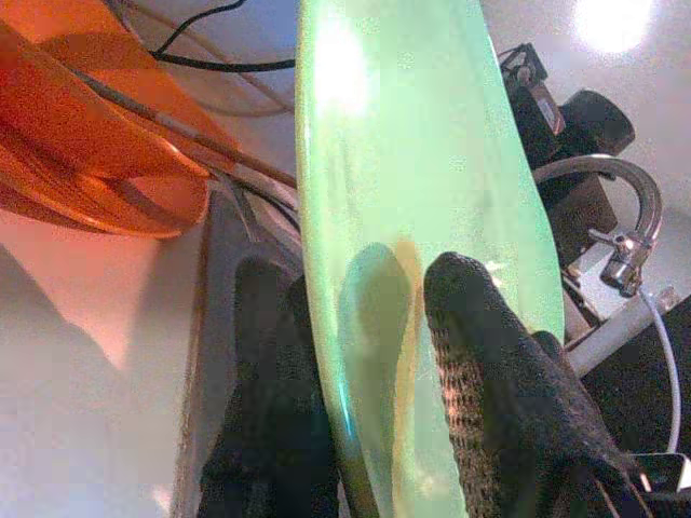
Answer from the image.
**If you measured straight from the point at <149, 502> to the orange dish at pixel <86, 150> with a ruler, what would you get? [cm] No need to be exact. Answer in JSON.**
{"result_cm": 17}

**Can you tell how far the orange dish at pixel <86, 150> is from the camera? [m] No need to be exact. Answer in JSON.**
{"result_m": 0.22}

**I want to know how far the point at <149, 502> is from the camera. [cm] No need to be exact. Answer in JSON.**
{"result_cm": 14}

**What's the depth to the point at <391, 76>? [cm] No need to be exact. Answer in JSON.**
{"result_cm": 13}

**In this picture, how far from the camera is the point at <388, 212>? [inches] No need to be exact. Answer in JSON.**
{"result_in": 5}

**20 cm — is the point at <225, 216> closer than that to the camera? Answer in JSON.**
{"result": false}

